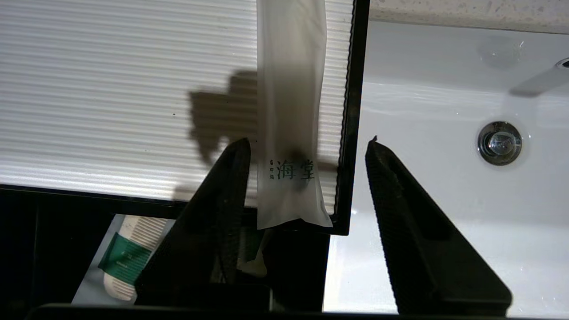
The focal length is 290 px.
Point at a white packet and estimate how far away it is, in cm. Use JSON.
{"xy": [291, 19], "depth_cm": 16.2}
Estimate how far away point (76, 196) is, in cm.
15.3
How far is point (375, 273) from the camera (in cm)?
36.2
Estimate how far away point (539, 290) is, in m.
0.37
